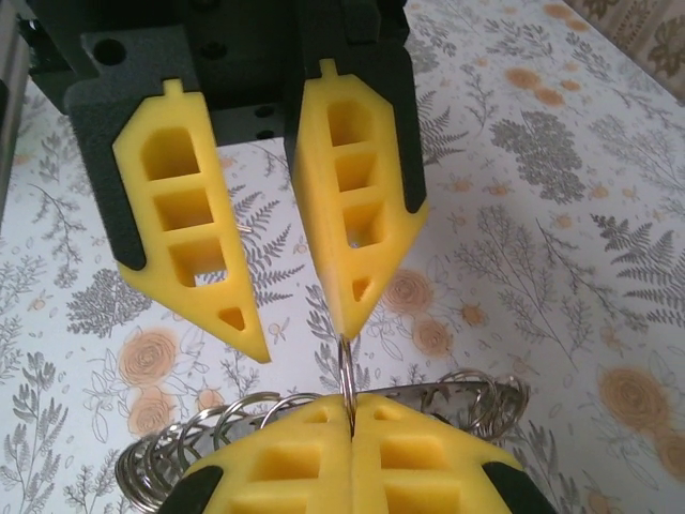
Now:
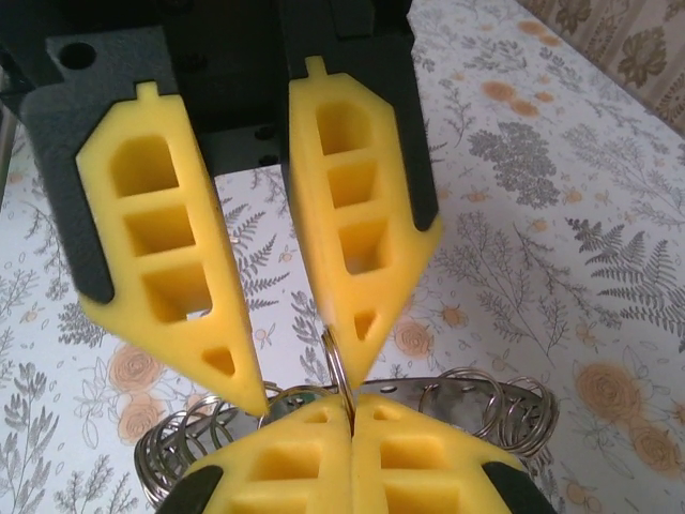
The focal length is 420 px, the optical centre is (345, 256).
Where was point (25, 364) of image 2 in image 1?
[33, 354]
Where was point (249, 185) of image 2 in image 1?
[263, 172]
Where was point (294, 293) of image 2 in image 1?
[309, 287]
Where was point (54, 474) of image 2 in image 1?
[63, 468]
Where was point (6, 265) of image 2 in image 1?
[14, 250]
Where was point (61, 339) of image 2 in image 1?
[70, 329]
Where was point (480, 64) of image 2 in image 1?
[503, 49]
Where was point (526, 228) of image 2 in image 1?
[549, 224]
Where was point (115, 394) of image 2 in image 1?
[124, 387]
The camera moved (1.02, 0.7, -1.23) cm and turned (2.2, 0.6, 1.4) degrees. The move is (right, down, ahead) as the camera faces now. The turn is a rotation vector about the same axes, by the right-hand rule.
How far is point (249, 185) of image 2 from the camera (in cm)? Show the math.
In image 1: (263, 172)
Lens distortion: small
With the camera's turn undone = (263, 172) rotated by (-2.2, -0.6, -1.4) degrees = (257, 191)
Disparity in x = 257 - 249 = 8 px, too small to triangulate
Depth by eye ≈ 40.8 cm
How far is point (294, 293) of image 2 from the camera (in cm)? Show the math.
In image 1: (309, 287)
Lens distortion: small
With the camera's turn undone = (309, 287) rotated by (-2.2, -0.6, -1.4) degrees = (305, 304)
Disparity in x = 305 - 294 = 11 px
Pixels from centre = 305 - 345 = -40 px
Depth = (focal length × move right - pixels from centre × move ahead) / disparity = (420 × 1.02 - (-40) × (-1.23)) / 11 = (428.4 - 49.2) / 11 = 379.2 / 11 = 34.5 cm
